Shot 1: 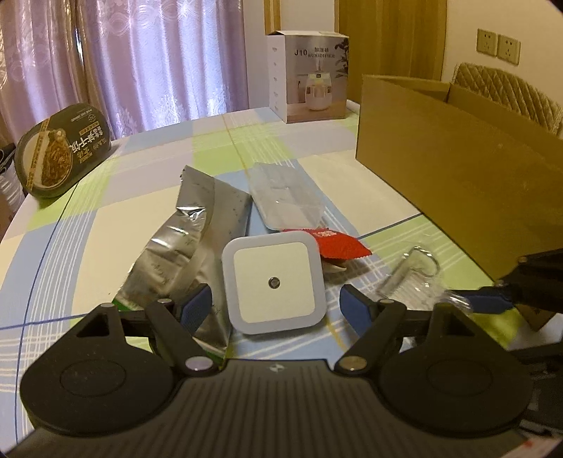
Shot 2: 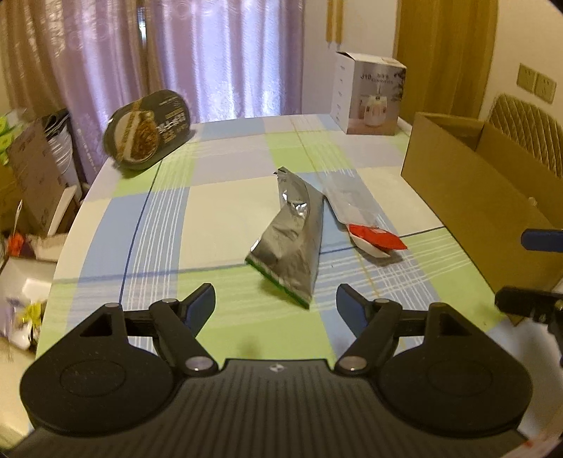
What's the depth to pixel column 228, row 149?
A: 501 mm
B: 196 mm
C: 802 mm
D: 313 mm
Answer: A
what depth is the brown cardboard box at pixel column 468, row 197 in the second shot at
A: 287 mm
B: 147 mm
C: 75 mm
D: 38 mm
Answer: A
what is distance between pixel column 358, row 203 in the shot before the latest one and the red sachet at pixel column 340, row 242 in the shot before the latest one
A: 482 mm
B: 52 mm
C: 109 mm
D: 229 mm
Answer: C
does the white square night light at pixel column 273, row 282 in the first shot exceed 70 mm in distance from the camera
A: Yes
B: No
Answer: A
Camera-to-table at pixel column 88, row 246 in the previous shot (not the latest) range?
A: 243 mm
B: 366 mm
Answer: A
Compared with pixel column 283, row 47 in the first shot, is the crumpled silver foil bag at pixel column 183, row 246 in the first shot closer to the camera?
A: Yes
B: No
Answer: A
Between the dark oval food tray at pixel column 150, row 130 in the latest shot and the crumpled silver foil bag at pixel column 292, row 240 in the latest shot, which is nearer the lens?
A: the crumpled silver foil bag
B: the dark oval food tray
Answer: A
